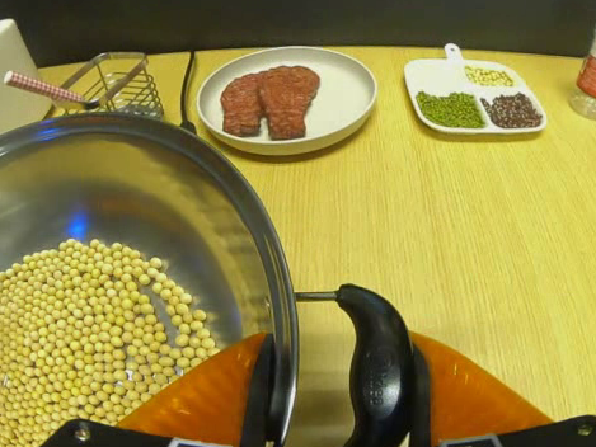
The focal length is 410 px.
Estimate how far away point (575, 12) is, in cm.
49.8
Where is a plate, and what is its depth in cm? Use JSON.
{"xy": [348, 89], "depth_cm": 49.2}
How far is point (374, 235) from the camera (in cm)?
34.0
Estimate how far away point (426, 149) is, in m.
0.42
